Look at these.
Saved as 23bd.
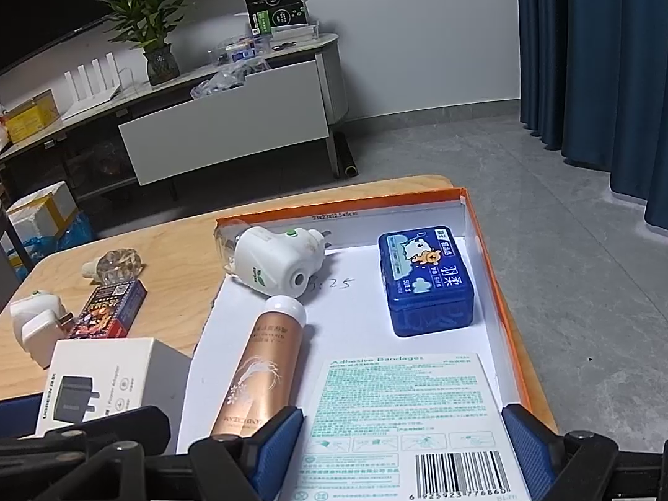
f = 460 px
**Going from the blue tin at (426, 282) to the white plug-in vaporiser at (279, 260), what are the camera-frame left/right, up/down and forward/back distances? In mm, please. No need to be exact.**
108 millimetres to the left, then 18 millimetres up, then 26 millimetres forward.

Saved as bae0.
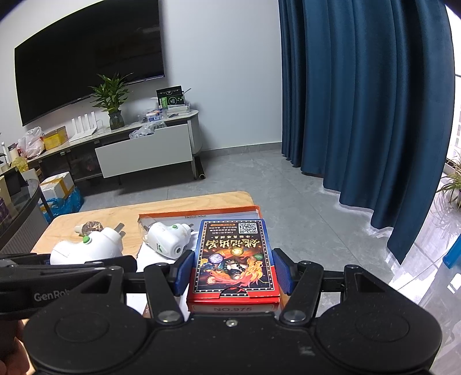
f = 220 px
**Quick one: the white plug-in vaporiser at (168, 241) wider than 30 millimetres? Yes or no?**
Yes.

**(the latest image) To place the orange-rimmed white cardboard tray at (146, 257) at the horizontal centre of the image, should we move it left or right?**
Right.

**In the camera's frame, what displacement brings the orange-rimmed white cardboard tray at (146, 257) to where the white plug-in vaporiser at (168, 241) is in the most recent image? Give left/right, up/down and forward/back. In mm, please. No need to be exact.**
54 millimetres to the right, then 36 millimetres up, then 31 millimetres back.

